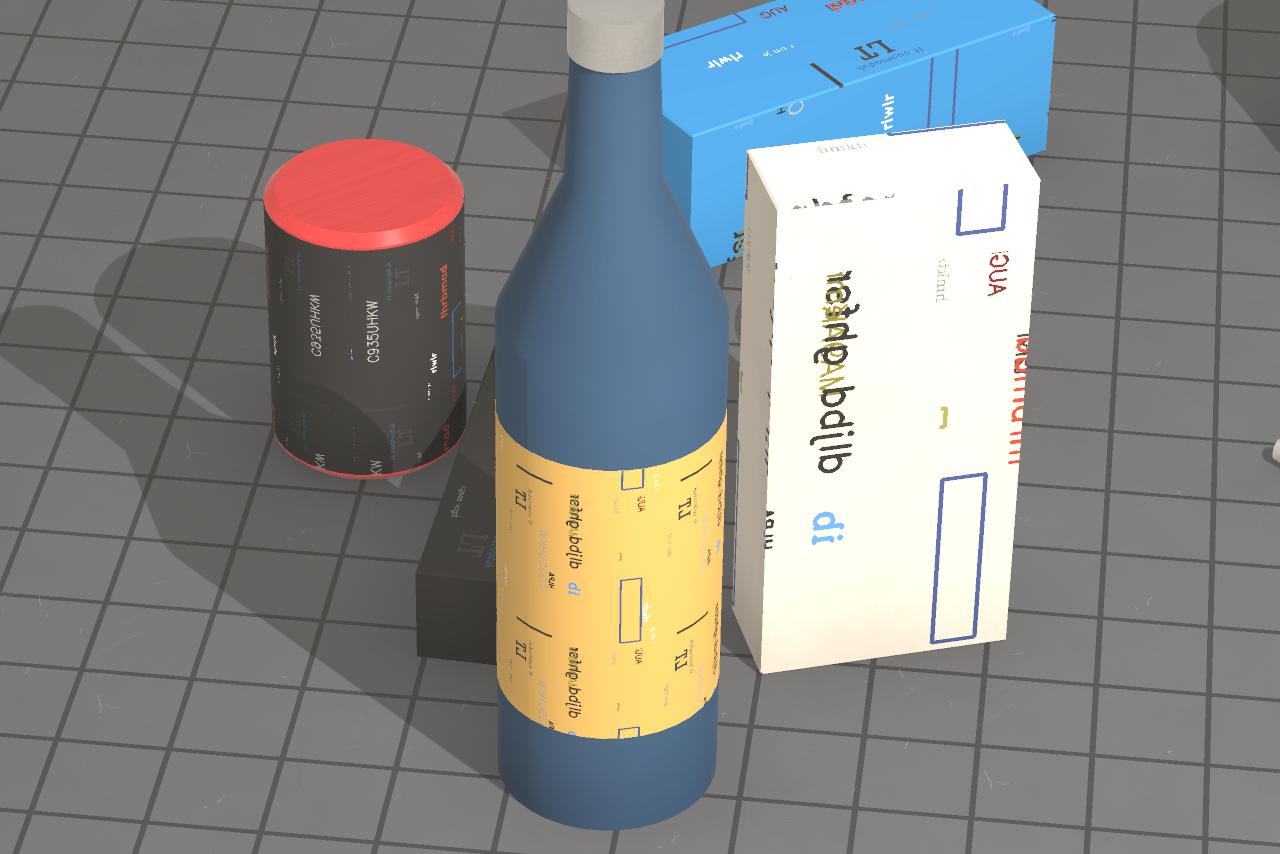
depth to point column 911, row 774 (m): 1.6
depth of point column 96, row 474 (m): 1.7
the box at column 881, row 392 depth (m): 1.5
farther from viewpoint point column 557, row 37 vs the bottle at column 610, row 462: point column 557, row 37
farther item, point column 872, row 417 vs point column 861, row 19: point column 861, row 19
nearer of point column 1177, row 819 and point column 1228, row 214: point column 1177, row 819
